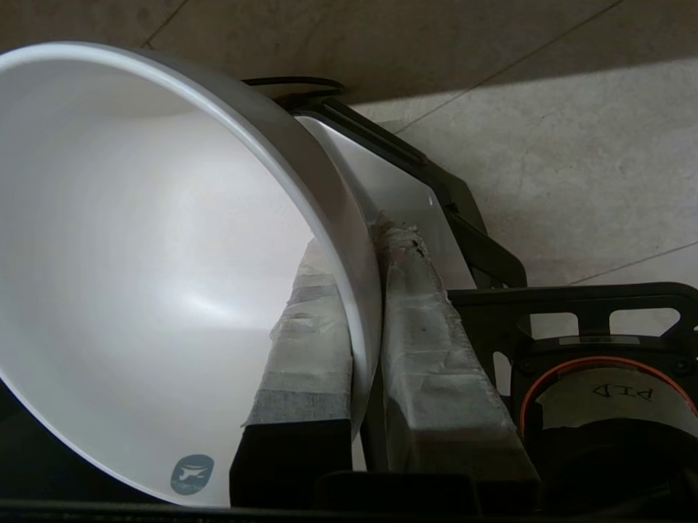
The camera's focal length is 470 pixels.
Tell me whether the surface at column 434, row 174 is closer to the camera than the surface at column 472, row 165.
yes
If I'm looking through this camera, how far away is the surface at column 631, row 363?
10.1 in
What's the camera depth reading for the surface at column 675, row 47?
22.6 in
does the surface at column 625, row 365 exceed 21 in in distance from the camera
no
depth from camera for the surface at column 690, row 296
10.4 in
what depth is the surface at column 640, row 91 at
23.8 in
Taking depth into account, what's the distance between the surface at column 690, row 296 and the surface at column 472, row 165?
18.5 in
